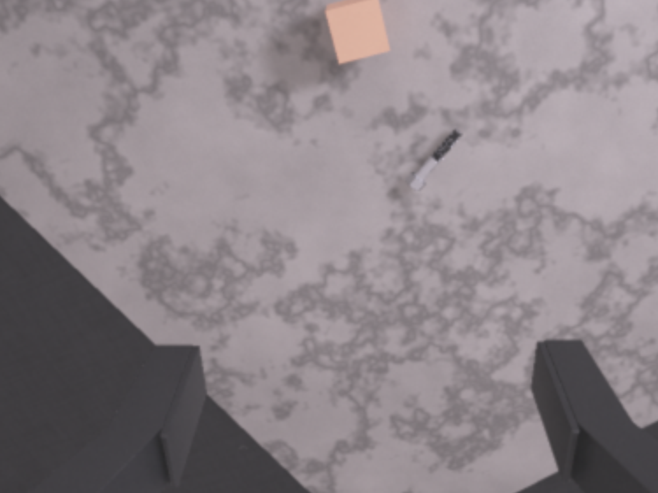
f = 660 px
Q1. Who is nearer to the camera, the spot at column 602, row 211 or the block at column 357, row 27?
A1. That's the block at column 357, row 27.

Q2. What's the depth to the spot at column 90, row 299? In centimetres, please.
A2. It's roughly 39.1 cm from the lens.

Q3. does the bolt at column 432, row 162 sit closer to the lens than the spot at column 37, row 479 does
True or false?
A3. true

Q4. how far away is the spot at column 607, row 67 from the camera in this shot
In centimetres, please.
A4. Around 32.0 cm.

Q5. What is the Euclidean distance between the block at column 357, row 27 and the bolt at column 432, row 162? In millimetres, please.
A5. About 82 mm.

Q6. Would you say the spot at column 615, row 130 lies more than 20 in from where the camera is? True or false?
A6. false

